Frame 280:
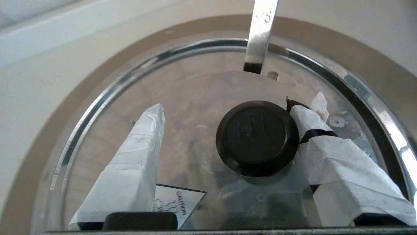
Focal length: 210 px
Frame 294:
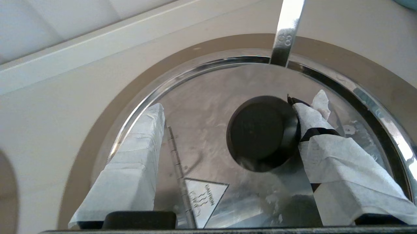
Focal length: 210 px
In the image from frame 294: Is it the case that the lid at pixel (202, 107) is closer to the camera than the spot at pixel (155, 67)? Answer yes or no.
Yes.
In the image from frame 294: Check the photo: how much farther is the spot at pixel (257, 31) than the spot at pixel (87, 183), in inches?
Around 2.1 inches deeper.
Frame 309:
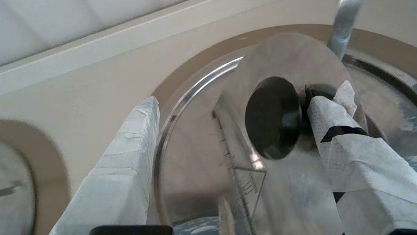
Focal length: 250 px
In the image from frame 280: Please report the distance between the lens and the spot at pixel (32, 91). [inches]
It's 8.0 inches away.
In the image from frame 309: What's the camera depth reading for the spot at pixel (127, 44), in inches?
Close to 11.7 inches.
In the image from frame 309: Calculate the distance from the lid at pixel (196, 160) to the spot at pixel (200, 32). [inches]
Around 6.0 inches.
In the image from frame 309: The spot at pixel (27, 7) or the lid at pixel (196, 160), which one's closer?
The lid at pixel (196, 160) is closer to the camera.
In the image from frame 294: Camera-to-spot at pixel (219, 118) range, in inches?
I'd estimate 7.5 inches.
